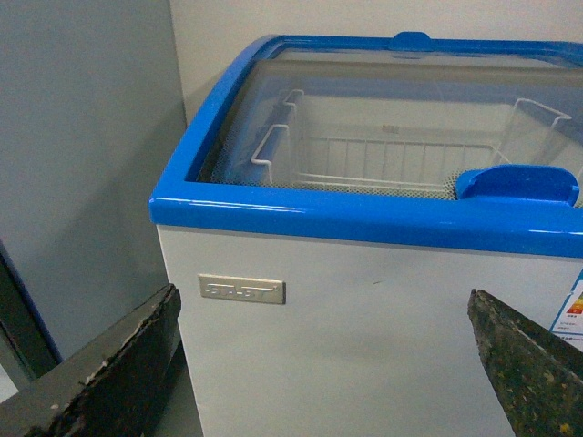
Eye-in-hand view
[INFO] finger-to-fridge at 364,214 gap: 0.15 meters
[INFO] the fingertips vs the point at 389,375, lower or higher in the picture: higher
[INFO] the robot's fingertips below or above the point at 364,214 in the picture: below
